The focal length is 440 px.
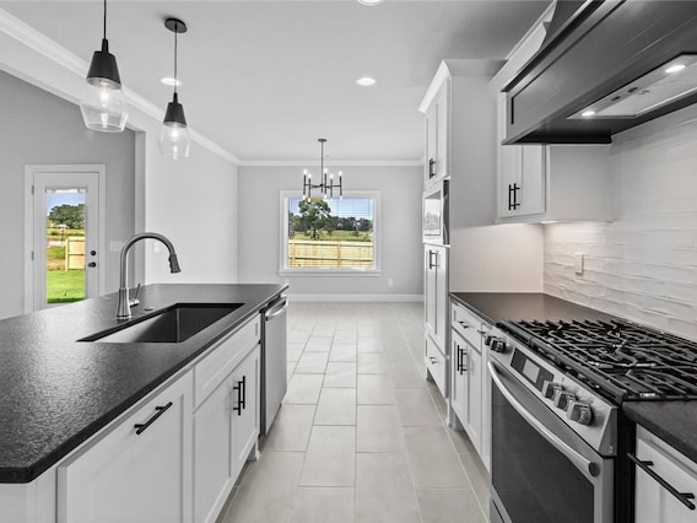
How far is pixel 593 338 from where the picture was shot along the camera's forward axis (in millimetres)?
1587

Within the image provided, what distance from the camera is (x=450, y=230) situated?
9.91 ft

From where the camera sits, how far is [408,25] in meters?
3.02

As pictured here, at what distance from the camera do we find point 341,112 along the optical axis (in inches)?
204

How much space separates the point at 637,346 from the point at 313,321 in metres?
5.34

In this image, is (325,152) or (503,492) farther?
(325,152)

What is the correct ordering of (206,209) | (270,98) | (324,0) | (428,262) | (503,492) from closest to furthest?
1. (503,492)
2. (324,0)
3. (428,262)
4. (270,98)
5. (206,209)

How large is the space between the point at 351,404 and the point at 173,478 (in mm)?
2121

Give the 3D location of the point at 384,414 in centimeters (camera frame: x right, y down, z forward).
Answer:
(26, 110, 314)

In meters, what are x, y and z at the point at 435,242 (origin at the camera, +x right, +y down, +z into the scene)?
(0.68, -0.15, 3.42)

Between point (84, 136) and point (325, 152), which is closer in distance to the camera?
point (84, 136)

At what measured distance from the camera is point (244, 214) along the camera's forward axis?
339 inches

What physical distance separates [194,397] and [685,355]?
1.61 meters

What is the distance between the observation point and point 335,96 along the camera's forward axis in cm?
457

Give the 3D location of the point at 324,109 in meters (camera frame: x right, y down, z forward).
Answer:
(-0.28, -1.77, 5.09)

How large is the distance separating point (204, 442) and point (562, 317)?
1688 millimetres

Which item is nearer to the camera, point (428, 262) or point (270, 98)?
point (428, 262)

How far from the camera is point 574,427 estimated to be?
1.15 m

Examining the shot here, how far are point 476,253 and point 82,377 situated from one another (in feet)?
8.15

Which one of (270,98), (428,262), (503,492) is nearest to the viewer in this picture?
(503,492)

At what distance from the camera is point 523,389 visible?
1.52 m

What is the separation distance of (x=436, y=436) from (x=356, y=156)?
6.09 metres

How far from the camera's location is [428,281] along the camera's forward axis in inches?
146
